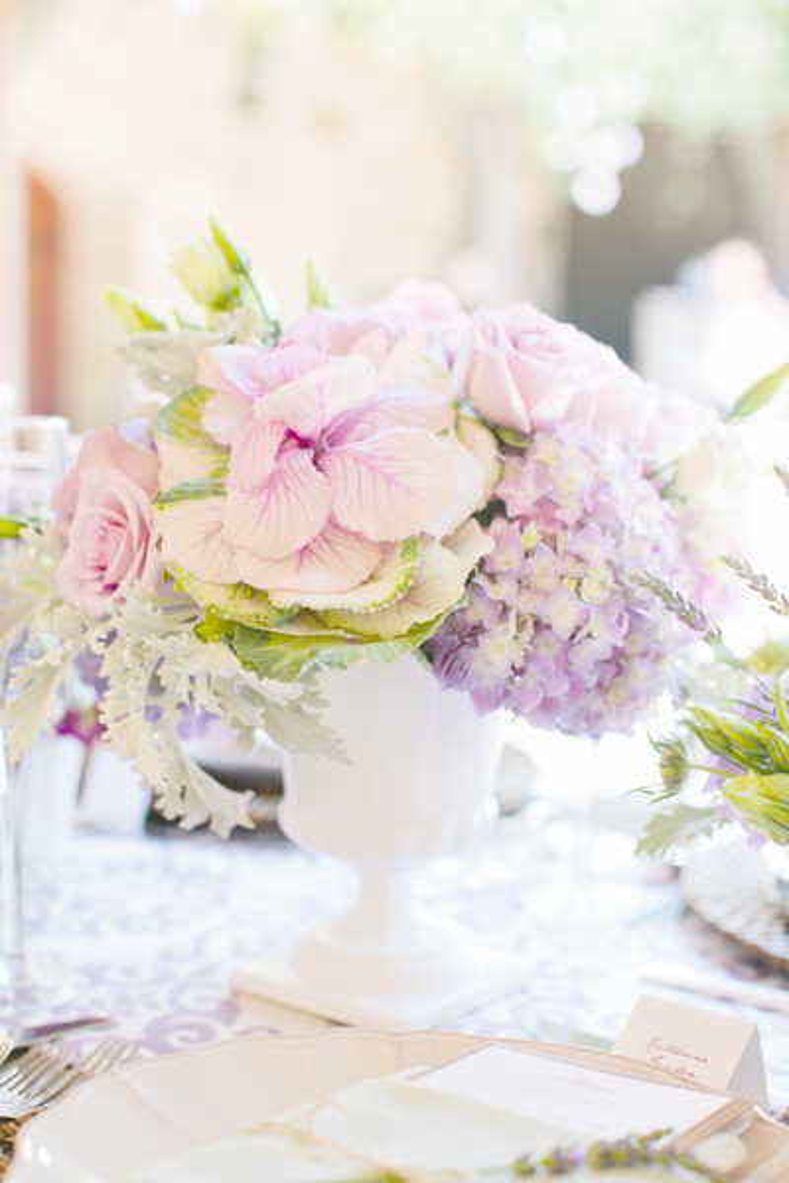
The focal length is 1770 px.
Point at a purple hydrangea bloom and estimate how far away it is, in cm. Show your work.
Position in the image: (573, 592)
Opposite edges: (545, 726), (596, 434)
Apparent size = sqrt((596 - 545)^2 + (726 - 434)^2) = 296 px
Physical size ≈ 13.2 cm
Distance = focal length * physical size / apparent size = 1770 * 13.2 / 296 = 78.9 cm
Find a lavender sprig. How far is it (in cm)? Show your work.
Position in the image: (681, 608)
Opposite edges: (632, 576), (720, 641)
Apparent size = sqrt((720 - 632)^2 + (641 - 576)^2) = 109 px
Physical size ≈ 4.4 cm
Distance = focal length * physical size / apparent size = 1770 * 4.4 / 109 = 71.4 cm
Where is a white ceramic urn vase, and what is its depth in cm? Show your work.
Position in the image: (387, 850)
Opposite edges: (375, 1024), (411, 657)
Apparent size = sqrt((411 - 375)^2 + (1024 - 657)^2) = 369 px
Physical size ≈ 17.9 cm
Distance = focal length * physical size / apparent size = 1770 * 17.9 / 369 = 85.9 cm
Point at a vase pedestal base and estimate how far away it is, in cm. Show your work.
Position in the image: (387, 1008)
Opposite edges: (237, 988), (525, 980)
Apparent size = sqrt((525 - 237)^2 + (988 - 980)^2) = 288 px
Physical size ≈ 14.0 cm
Distance = focal length * physical size / apparent size = 1770 * 14.0 / 288 = 86.0 cm
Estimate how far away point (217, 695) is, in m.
0.767
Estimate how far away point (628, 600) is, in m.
0.794
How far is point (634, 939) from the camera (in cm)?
95.8
